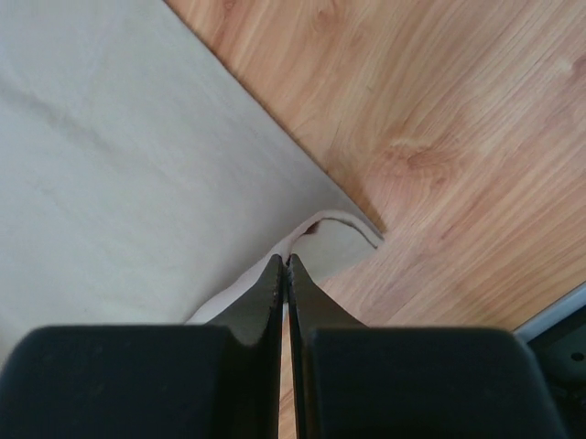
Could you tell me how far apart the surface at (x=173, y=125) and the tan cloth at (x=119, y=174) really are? ~7.1 cm
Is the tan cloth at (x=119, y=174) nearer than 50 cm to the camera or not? yes
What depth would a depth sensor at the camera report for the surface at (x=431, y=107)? ~18.9 cm
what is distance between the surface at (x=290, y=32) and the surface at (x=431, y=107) ~8.9 cm
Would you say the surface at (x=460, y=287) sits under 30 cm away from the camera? yes
